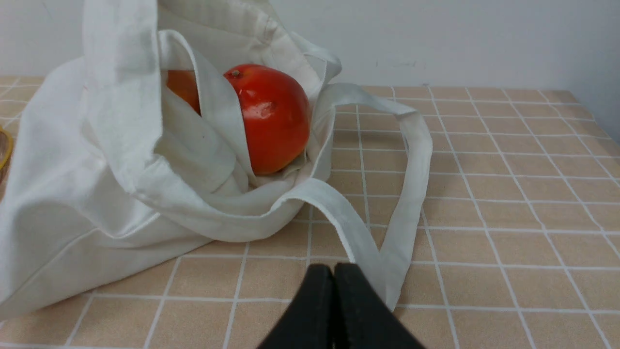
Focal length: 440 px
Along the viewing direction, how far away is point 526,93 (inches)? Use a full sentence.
The camera is separated from point 526,93 by 24.2 inches.
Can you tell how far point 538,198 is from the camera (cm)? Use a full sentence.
The depth of point 538,198 is 42.2 centimeters.
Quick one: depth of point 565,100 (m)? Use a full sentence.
Point 565,100 is at a depth of 0.607 meters.
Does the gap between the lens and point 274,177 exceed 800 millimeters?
no
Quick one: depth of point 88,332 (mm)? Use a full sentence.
Point 88,332 has a depth from the camera of 280 millimeters.
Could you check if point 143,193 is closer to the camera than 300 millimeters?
yes
